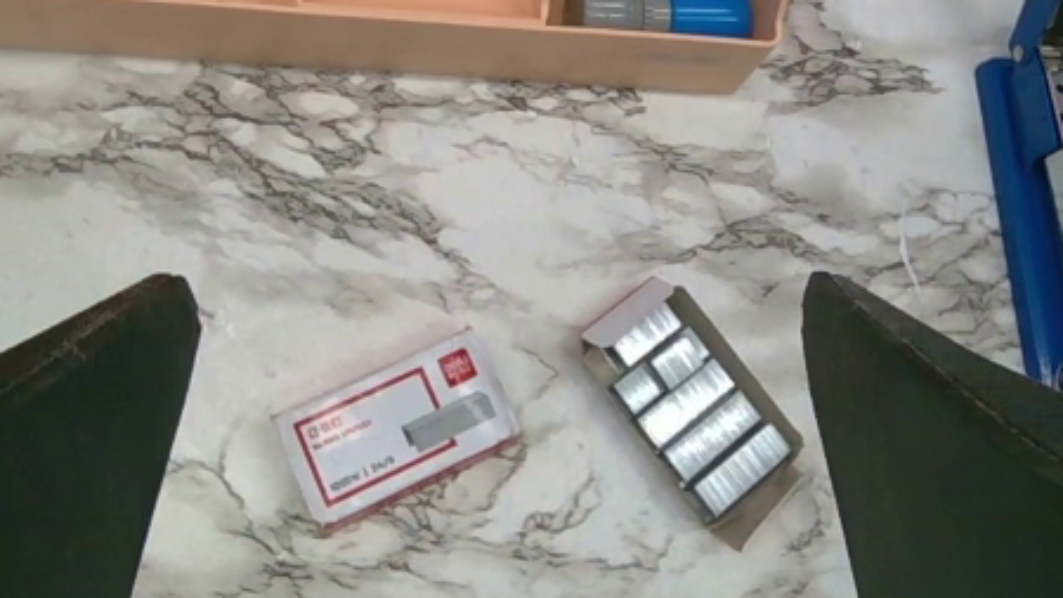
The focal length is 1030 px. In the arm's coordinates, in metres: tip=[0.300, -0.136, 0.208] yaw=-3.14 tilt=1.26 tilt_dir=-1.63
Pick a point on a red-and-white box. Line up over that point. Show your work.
Red-and-white box: pixel (379, 438)
Going straight down, the gripper lands at: (412, 443)
Gap right in the image ~ -0.011 m
Gap up in the image ~ 0.002 m
Image right, in the arm's axes = (cos(yaw), sin(yaw)) = (cos(-3.14), sin(-3.14)) = (-1.000, -0.002)
Image up, in the arm's axes = (-sin(yaw), cos(yaw)) = (0.002, -1.000)
Move = gap right * image right + gap up * image up = -0.011 * (-1.000, -0.002) + 0.002 * (0.002, -1.000) = (0.011, -0.002) m
New position = tip + move = (0.300, -0.136) + (0.011, -0.002) = (0.311, -0.138) m
Length of the move = sqrt(0.011**2 + (-0.002)**2) = 0.011 m
Lined up before moving (within 0.02 m)? 0.011 < 0.02, so yes
